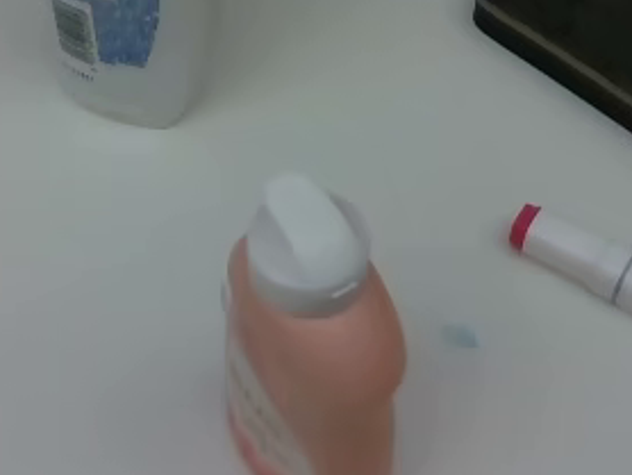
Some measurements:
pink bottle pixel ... (314, 369)
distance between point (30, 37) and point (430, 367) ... 18.6 cm
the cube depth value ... not found
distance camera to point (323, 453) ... 34.8 cm
